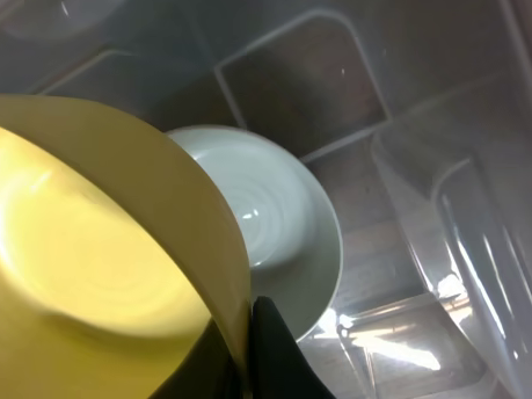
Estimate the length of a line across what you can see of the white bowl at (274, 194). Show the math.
Physical size ≈ 10.7 cm
Edges: (229, 128), (323, 311)
Apparent size = sqrt((323 - 229)^2 + (311 - 128)^2) = 206 px
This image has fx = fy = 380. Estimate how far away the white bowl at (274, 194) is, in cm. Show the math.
Depth = focal length * physical size / apparent size = 380 * 10.7 / 206 = 19.7 cm
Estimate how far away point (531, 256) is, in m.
0.20
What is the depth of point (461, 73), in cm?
19.1
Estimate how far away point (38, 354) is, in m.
0.13
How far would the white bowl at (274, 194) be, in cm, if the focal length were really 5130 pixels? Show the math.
Depth = focal length * physical size / apparent size = 5130 * 10.7 / 206 = 266.5 cm
